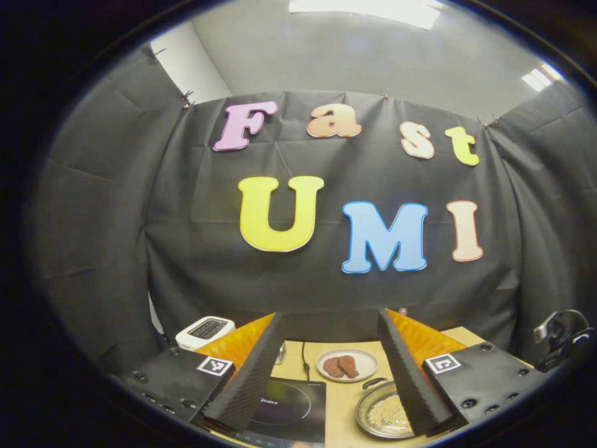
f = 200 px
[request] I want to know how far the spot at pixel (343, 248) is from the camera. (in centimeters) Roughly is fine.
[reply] Roughly 74 cm.
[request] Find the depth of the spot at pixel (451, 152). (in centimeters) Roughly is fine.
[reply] I'd estimate 73 cm.
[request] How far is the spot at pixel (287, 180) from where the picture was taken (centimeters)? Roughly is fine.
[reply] I'd say 80 cm.
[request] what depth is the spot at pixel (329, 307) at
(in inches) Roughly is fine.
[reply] I'd estimate 29 in.
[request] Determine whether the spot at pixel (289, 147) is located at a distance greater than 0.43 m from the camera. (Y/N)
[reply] Y
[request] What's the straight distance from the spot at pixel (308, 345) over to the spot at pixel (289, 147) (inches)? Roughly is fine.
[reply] It comes to 38 in.
